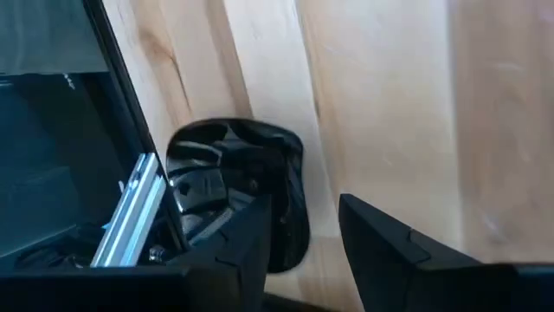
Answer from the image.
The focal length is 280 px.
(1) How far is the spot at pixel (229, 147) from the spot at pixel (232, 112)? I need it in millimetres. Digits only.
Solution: 26
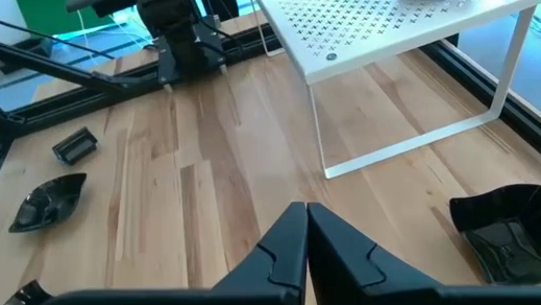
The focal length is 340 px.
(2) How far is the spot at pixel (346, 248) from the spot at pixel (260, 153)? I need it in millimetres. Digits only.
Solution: 391
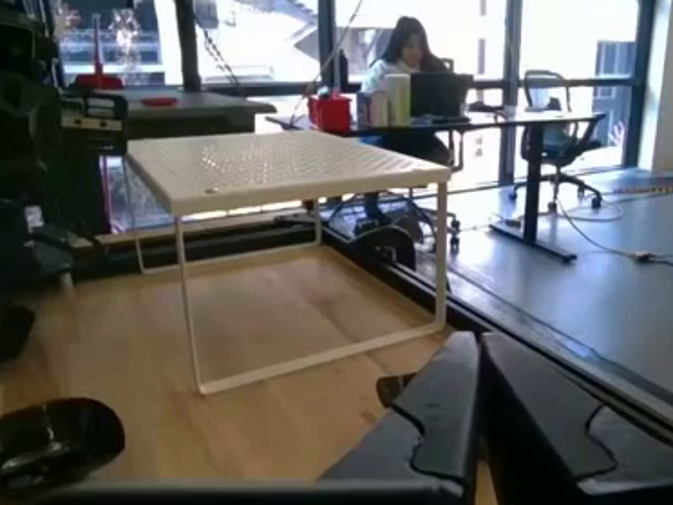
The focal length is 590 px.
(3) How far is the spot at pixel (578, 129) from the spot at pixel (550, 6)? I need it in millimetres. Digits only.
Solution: 1346
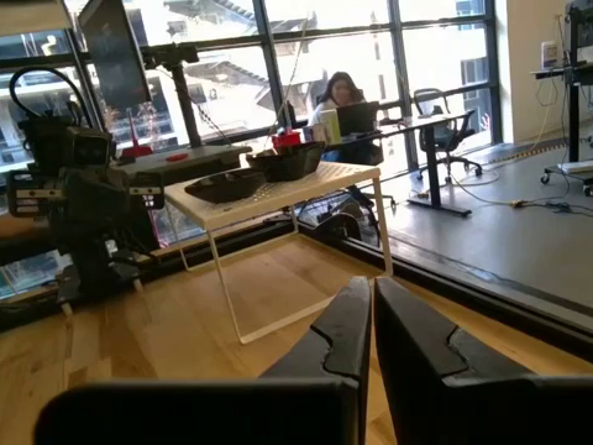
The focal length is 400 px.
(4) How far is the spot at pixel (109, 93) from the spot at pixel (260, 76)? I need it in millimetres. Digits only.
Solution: 2303
